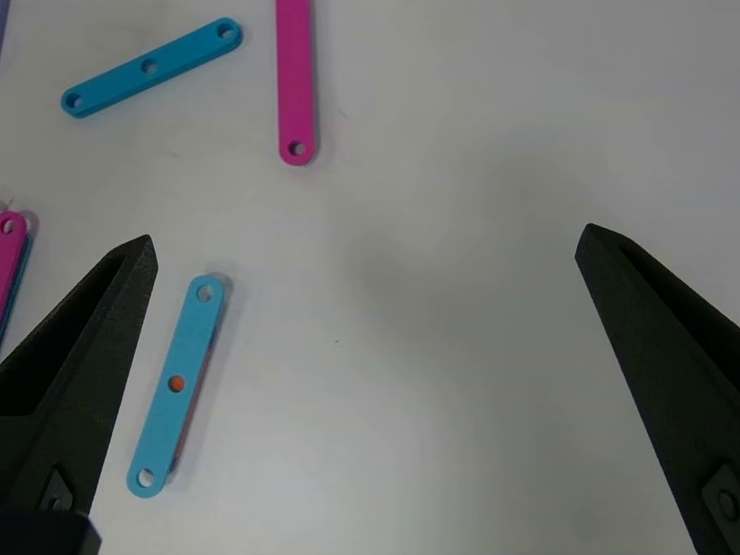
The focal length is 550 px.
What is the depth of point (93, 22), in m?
0.348
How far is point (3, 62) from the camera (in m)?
0.350
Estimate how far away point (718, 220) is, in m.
0.286
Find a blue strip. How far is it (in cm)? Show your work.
Pixel: (214, 40)
Edges: (64, 109), (240, 27)
Apparent size = √((240 - 64)² + (109 - 27)²) = 194 px
Physical size ≈ 11.8 cm
Distance from the camera = focal length × physical size / apparent size = 550 × 11.8 / 194 = 33.5 cm
